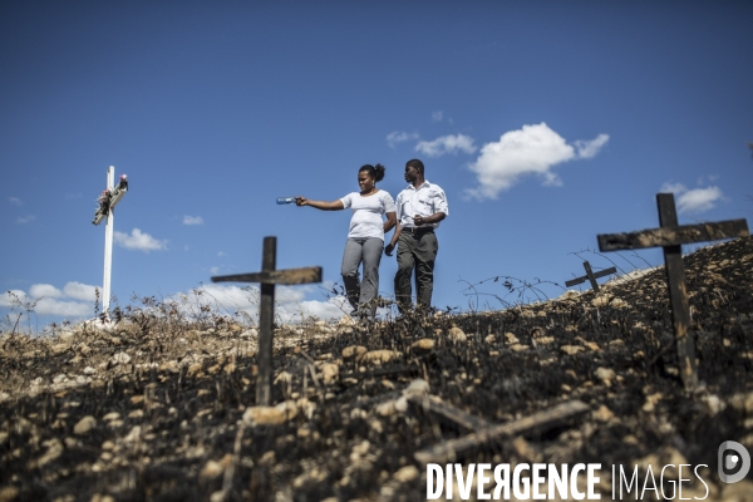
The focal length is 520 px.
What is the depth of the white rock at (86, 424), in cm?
310.7
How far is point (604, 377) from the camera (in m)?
3.184
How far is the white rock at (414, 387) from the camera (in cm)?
307.6
